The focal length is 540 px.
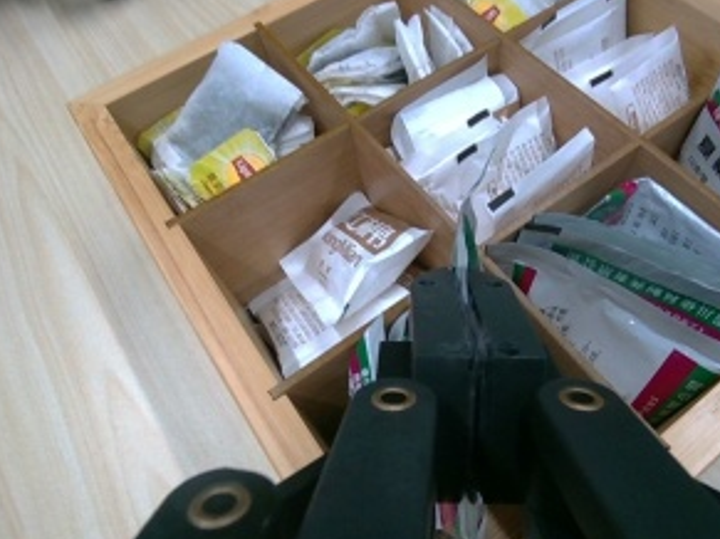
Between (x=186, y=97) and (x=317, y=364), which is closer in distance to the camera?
(x=317, y=364)

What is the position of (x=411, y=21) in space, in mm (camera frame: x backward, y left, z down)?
(-220, -22, -102)

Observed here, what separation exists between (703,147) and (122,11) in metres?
0.359

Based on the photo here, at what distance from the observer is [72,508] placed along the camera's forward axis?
21.4cm

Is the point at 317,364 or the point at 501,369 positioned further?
the point at 317,364

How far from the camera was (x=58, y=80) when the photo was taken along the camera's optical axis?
1.121ft

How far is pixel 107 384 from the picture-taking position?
0.237 m

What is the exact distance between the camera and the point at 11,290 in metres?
0.269

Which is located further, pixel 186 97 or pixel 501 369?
pixel 186 97

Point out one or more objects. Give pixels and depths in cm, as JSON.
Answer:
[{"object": "packets", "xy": [629, 315], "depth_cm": 14.5}]

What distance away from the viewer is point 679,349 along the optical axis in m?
0.139

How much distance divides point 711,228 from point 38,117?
346 mm

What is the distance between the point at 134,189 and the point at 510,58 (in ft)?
0.476

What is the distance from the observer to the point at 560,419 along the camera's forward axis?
6.4 cm

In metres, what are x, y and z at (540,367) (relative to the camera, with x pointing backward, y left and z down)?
(-0.074, -0.026, 0.014)

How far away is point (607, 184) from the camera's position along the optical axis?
0.556 ft

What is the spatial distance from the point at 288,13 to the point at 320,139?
0.073 m

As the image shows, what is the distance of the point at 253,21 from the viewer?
0.741ft
